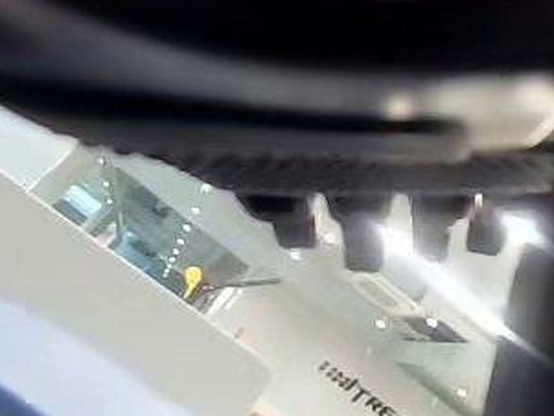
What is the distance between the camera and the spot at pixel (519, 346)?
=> 5.7 cm
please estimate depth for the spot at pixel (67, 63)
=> 6.2 cm
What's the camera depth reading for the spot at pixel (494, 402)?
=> 6.2 cm
